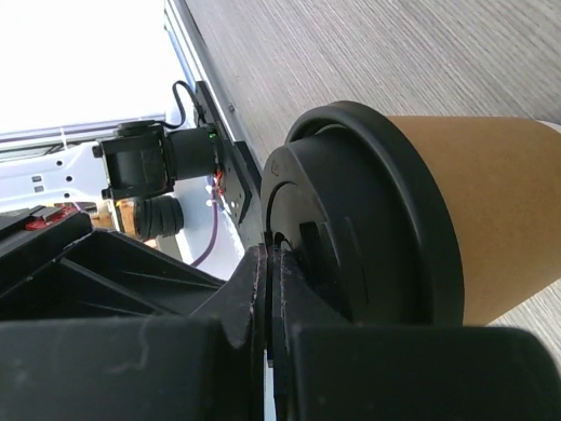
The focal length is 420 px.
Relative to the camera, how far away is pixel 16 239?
0.142 m

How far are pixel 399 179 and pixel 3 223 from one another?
0.132 m

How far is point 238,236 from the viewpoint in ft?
1.818

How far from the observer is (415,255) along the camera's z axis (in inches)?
3.79

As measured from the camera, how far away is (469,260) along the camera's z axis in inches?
3.95

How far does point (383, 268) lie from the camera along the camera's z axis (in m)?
0.096

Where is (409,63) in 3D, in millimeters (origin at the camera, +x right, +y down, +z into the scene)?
(67, -77, 218)

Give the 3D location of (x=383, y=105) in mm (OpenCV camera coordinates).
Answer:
(59, -61, 244)

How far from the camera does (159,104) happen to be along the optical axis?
0.864 m

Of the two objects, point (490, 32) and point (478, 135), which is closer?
point (478, 135)

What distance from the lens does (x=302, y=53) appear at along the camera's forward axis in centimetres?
31.7

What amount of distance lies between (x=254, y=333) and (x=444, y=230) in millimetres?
50

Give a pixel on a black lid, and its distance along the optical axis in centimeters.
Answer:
(366,217), 9.8 centimeters

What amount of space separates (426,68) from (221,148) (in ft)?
1.111

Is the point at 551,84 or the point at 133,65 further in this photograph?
the point at 133,65

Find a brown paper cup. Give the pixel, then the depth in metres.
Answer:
[496, 217], 0.107 metres

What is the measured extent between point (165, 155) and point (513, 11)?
1.311 feet

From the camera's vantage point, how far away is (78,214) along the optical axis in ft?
0.526

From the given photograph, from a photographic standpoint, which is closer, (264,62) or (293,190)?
(293,190)
